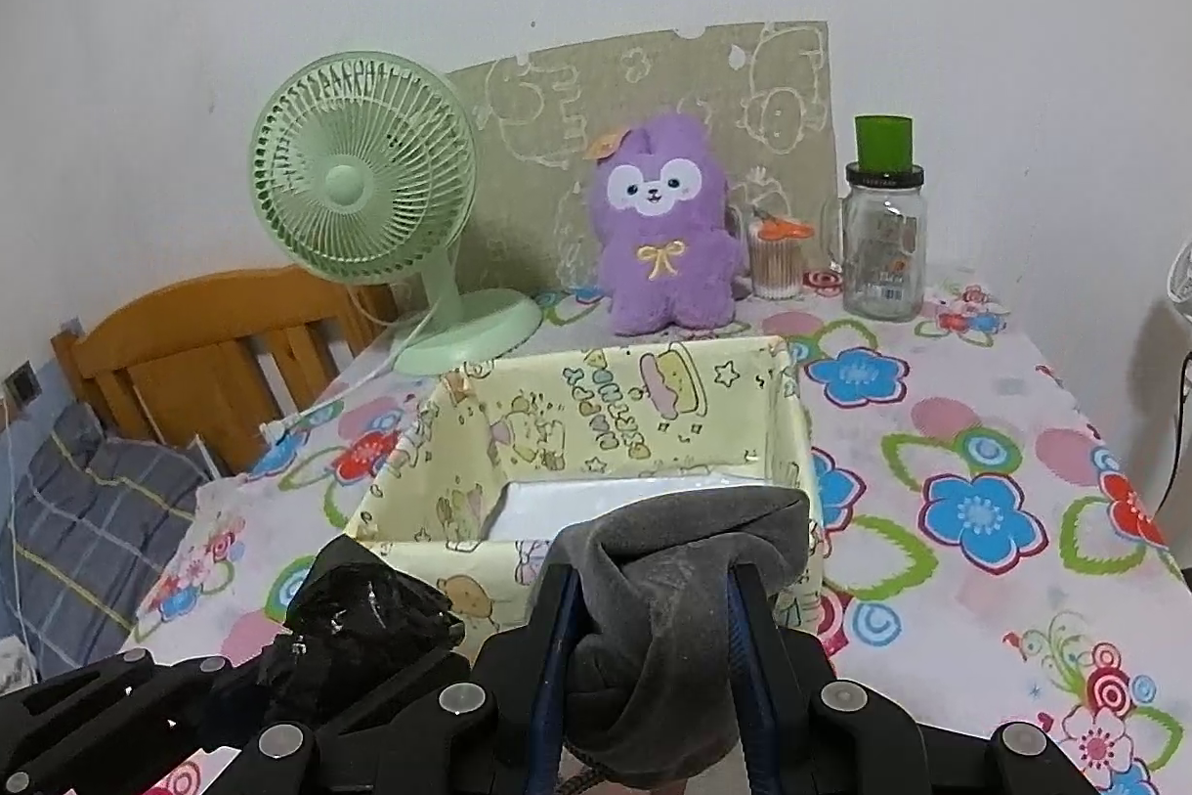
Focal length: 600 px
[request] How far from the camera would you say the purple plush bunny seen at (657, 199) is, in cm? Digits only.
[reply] 53.0
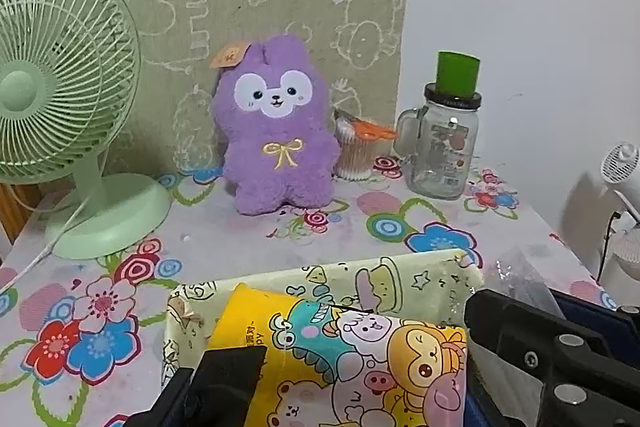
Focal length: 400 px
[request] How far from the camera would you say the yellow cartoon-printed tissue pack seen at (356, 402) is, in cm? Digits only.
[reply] 9.6
